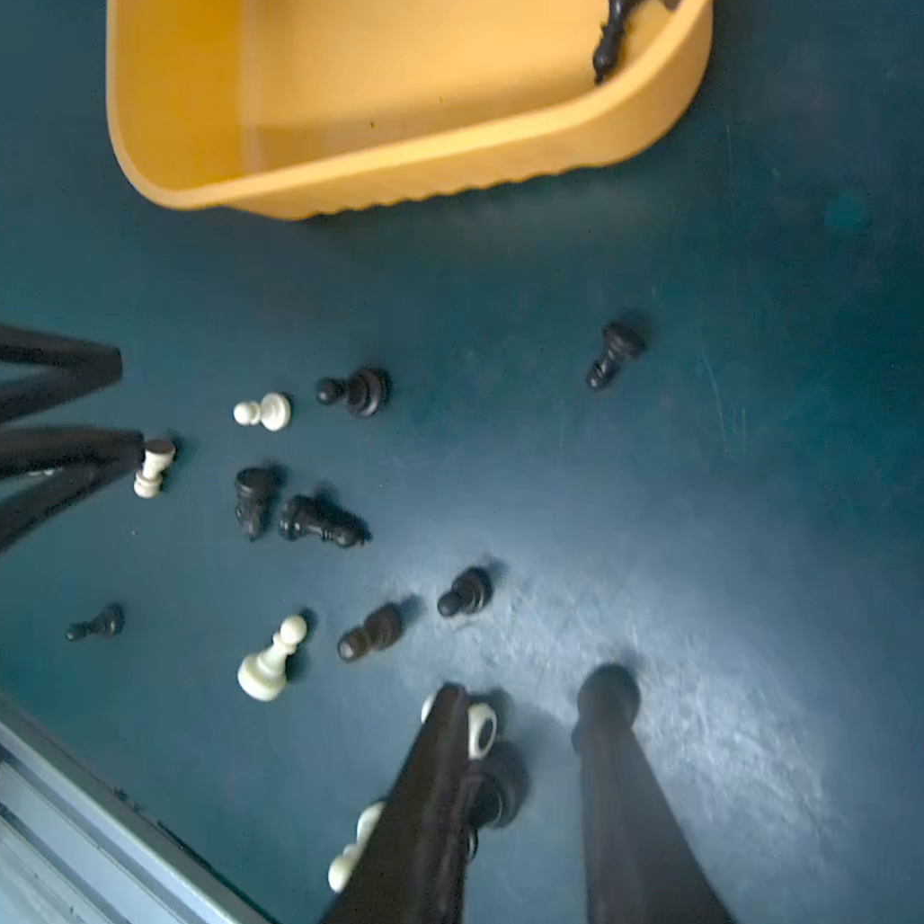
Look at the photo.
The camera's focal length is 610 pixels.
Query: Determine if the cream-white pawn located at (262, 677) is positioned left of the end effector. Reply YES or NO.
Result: YES
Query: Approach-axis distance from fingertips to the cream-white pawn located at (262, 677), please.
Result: 12.5 cm
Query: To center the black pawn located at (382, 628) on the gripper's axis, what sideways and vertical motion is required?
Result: left: 5.3 cm and down: 11.4 cm
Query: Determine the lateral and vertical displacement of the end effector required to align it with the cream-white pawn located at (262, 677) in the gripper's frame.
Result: left: 11.1 cm and down: 14.6 cm
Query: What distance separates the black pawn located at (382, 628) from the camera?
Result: 25.7 cm
